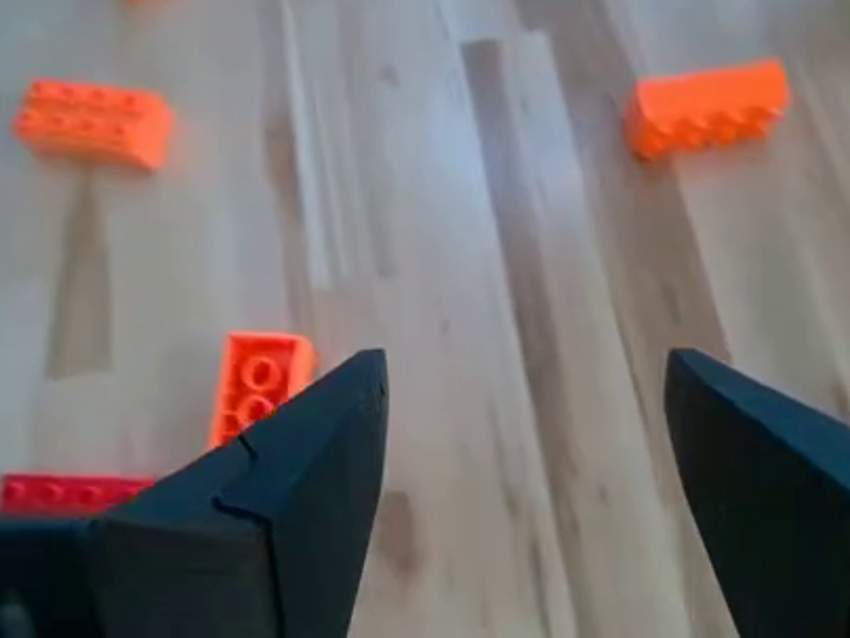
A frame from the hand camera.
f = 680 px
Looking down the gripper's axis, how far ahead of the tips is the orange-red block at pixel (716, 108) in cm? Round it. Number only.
20

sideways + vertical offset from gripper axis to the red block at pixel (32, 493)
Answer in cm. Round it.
left: 18, then down: 13

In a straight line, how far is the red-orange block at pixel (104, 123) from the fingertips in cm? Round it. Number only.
29

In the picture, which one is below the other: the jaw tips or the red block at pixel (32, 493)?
the red block at pixel (32, 493)

